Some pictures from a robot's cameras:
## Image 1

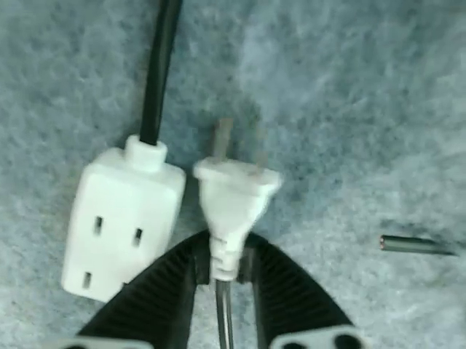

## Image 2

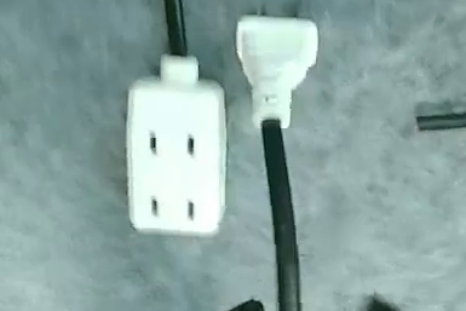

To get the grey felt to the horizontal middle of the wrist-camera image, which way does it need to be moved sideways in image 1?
Left.
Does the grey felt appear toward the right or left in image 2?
Left.
